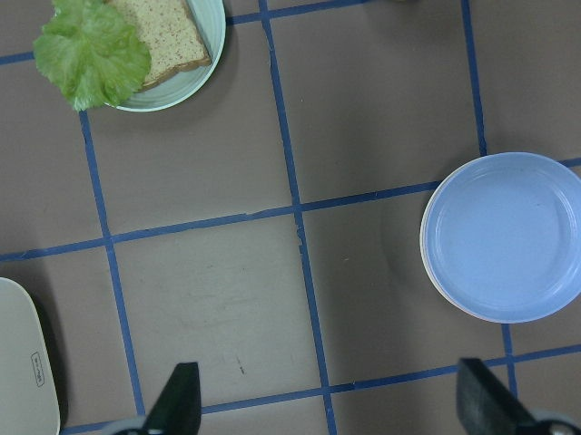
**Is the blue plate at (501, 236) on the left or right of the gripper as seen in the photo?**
Right

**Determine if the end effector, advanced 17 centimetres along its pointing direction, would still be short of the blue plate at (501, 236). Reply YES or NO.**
YES

